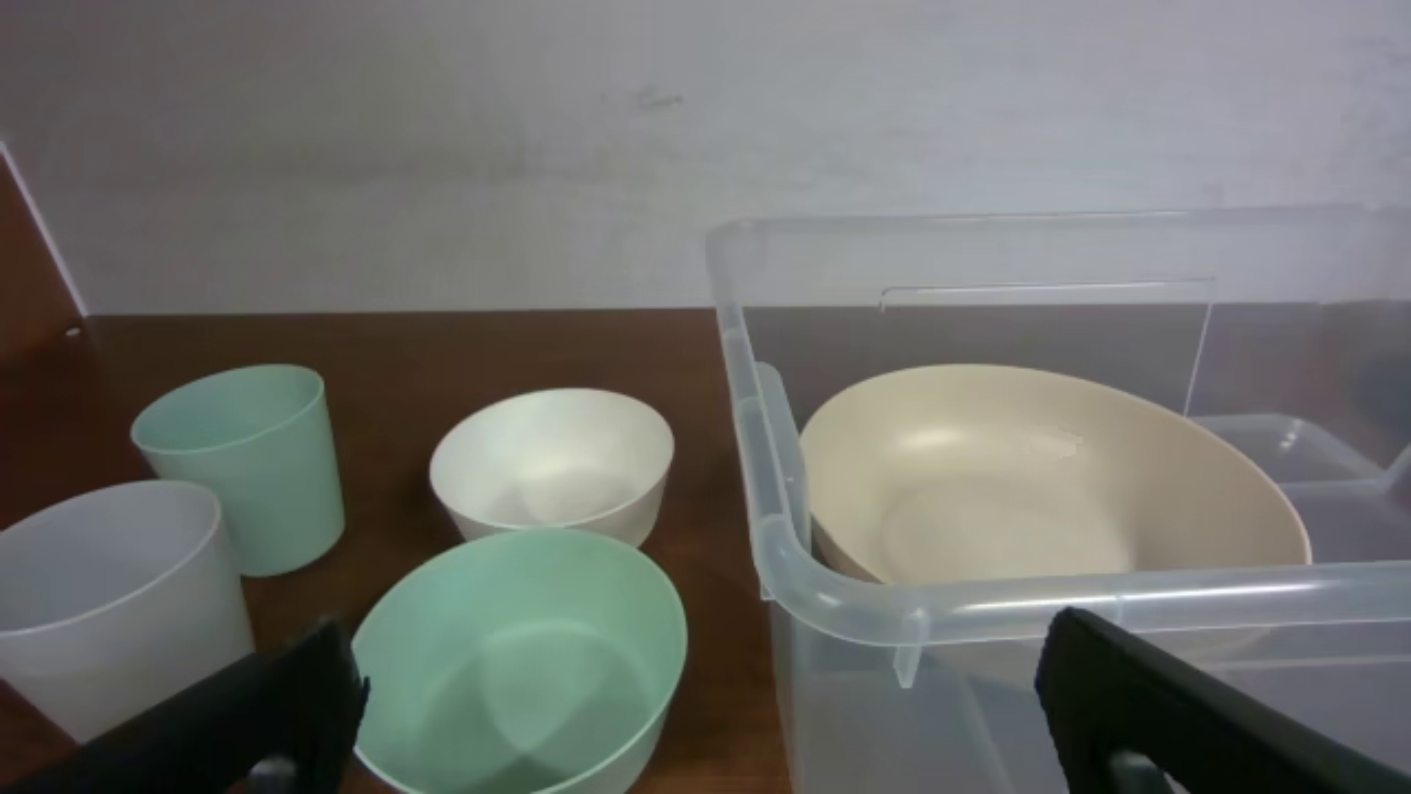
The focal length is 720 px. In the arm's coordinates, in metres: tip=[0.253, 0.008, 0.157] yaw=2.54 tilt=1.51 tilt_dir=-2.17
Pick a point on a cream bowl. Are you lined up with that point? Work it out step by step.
Cream bowl: pixel (1037, 497)
Going straight down, the gripper lands: below the image
Offset right in the image ≈ 0.175 m
Offset up in the image ≈ 0.238 m
Image right, in the arm's axes = (cos(yaw), sin(yaw)) = (cos(2.54), sin(2.54)) = (-0.824, 0.566)
Image up, in the arm's axes = (-sin(yaw), cos(yaw)) = (-0.566, -0.824)
Move = offset right × image right + offset up × image up = 0.175 × (-0.824, 0.566) + 0.238 × (-0.566, -0.824) = (-0.279, -0.097) m
Goal = tip + move = (0.253, 0.008) + (-0.279, -0.097) = (-0.026, -0.089) m
Distance to move = √((-0.279)² + (-0.097)²) = 0.295 m
Lined up (within 0.02 m)? 0.295 ≥ 0.02, so no
